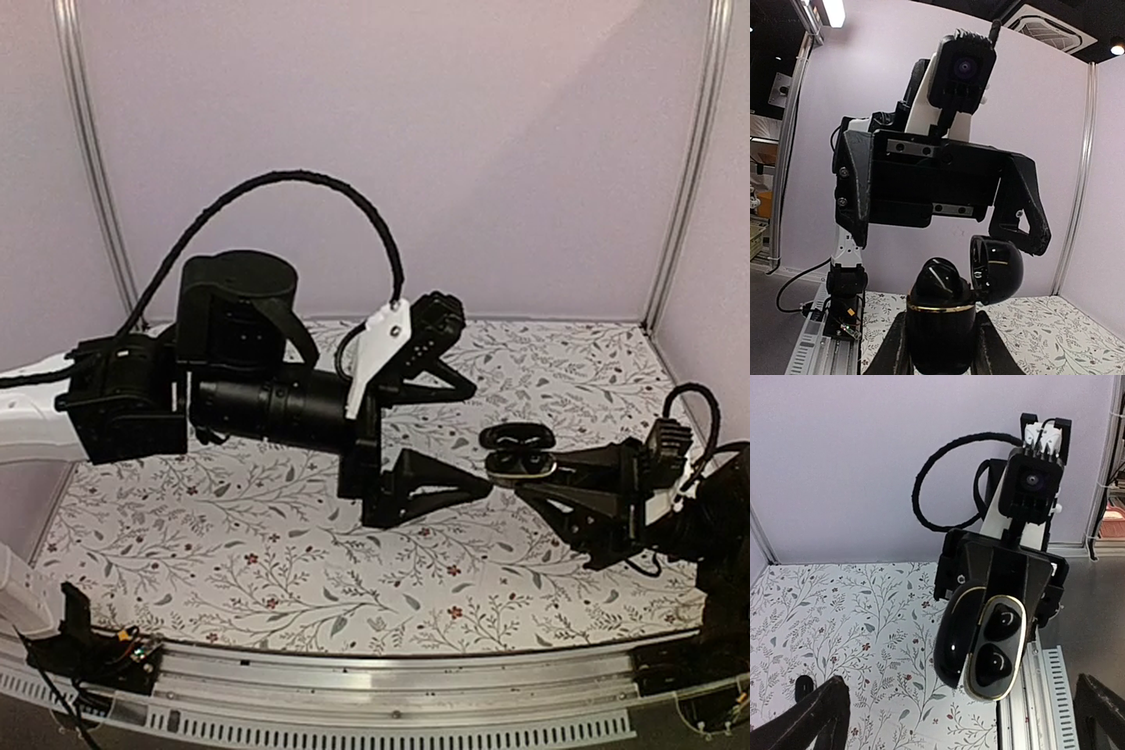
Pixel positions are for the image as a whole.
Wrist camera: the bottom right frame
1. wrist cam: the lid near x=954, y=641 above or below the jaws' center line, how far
Up by 1.0 cm
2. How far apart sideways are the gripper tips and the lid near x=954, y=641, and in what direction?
Left by 0.3 cm
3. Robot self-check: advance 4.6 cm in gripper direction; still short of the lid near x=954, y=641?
No
